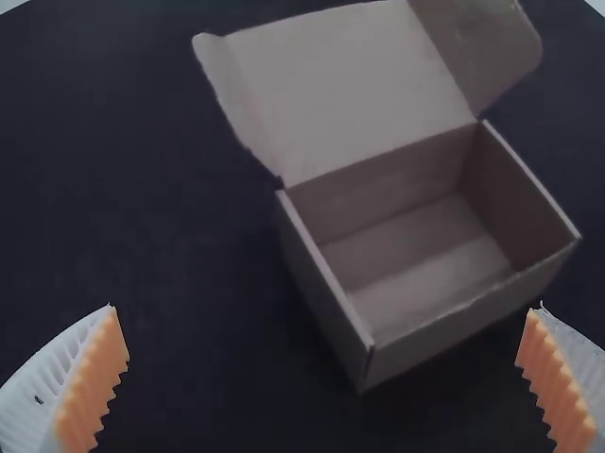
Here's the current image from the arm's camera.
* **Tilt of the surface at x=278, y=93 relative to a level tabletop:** 24 degrees
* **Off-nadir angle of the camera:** 34 degrees
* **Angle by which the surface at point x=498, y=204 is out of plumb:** 0 degrees
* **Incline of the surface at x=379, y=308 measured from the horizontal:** 1 degree
